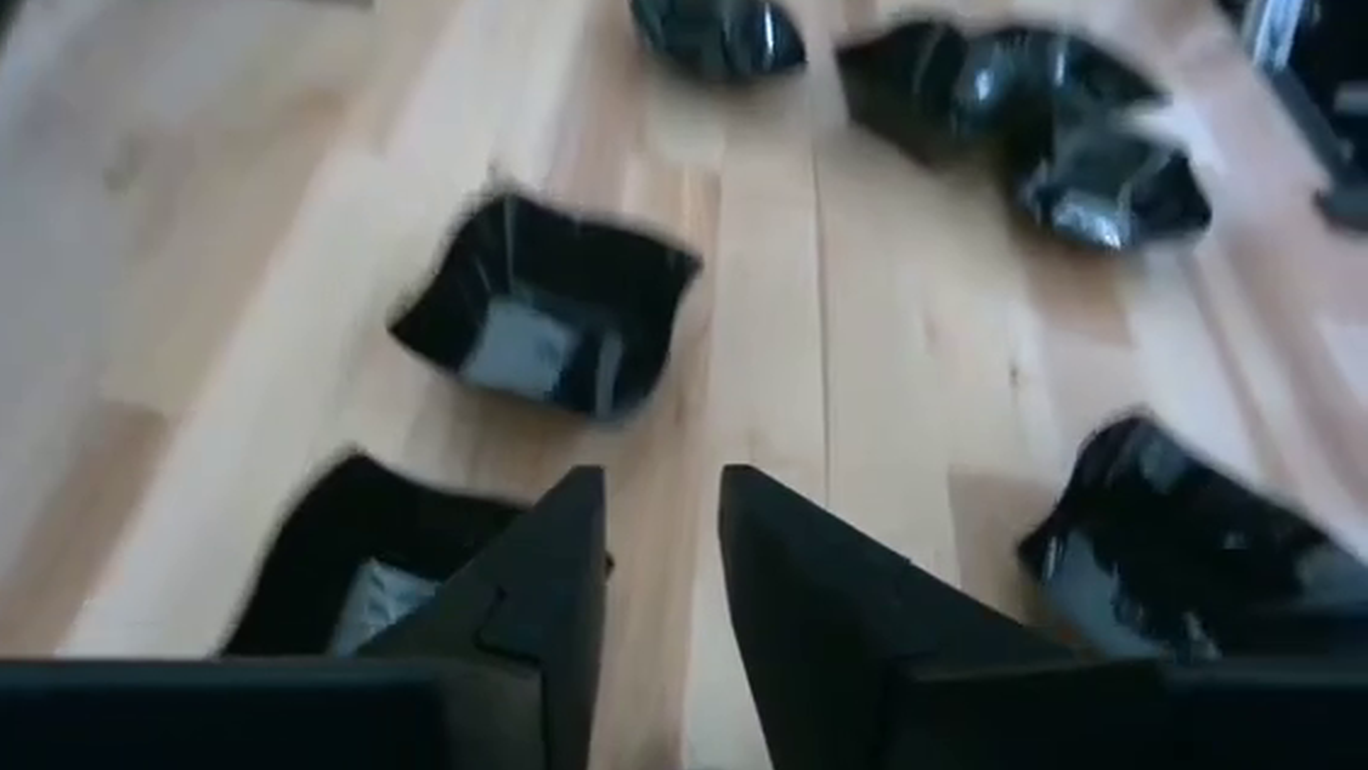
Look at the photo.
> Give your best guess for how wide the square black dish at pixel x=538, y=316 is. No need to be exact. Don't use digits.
nine centimetres
